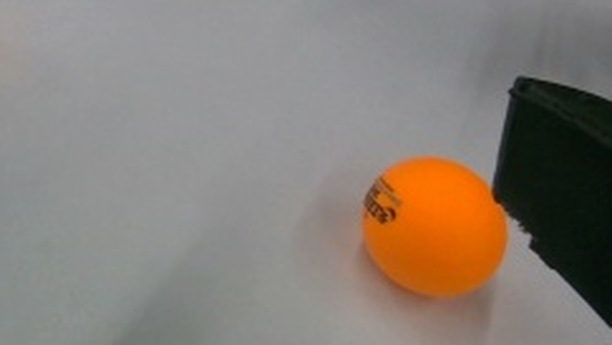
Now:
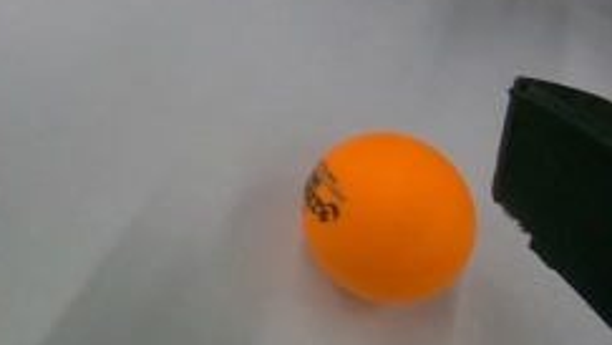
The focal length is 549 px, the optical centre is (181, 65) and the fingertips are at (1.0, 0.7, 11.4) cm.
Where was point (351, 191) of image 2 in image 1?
[405, 198]
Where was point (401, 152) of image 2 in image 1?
[446, 171]
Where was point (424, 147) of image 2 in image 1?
[464, 169]
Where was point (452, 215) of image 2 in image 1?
[487, 221]
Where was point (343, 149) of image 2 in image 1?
[398, 167]
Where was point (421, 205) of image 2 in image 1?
[463, 211]
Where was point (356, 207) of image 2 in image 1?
[409, 211]
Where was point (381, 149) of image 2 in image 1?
[430, 168]
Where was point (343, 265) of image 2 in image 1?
[397, 259]
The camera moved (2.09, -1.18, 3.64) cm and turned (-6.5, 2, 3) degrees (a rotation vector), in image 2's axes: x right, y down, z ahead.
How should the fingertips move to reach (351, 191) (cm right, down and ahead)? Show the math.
Match in image 1: (405, 198)
Lens distortion: small
With the camera's turn undone = (405, 198) rotated by (6.5, -2, -3) degrees = (384, 121)
Disparity in y = 121 − 191 = -70 px
Pixels from centre = 121 − 65 = 56 px
Depth = (focal length × move down − pixels from centre × move ahead) / disparity = (549 × (-1.18) − 56 × 3.64) / (-70) = (-647.82 − 203.84) / (-70) = -851.66 / (-70) = 12.2 cm
Right of the camera = (x − centre x) × depth / focal length = (351 − 181) × 12.2 / 549 = 3.8 cm
Down from the camera = (y − centre y) × depth / focal length = (191 − 65) × 12.2 / 549 = 2.8 cm
Offset = (right, down, depth) − fingertips = (3.8, 2.8, 12.2) − (1.0, 0.7, 11.4) = (2.8, 2.1, 0.8) cm
Is that point where the fingertips would close? no
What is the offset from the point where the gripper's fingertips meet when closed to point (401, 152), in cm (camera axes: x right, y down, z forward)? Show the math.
Match in image 1: (446, 171)
Lens distortion: small
With the camera's turn undone = (446, 171) rotated by (6.5, -2, -3) degrees = (423, 93)
Disparity in y = 93 − 152 = -59 px
Pixels from centre = 93 − 65 = 28 px
Depth = (focal length × move down − pixels from centre × move ahead) / disparity = (549 × (-1.18) − 28 × 3.64) / (-59) = (-647.82 − 101.92) / (-59) = -749.74 / (-59) = 12.7 cm
Right of the camera = (x − centre x) × depth / focal length = (401 − 181) × 12.7 / 549 = 5.1 cm
Down from the camera = (y − centre y) × depth / focal length = (152 − 65) × 12.7 / 549 = 2.0 cm
Offset = (right, down, depth) − fingertips = (5.1, 2.0, 12.7) − (1.0, 0.7, 11.4) = (4.1, 1.3, 1.3) cm
Is that point where the fingertips would close? maybe
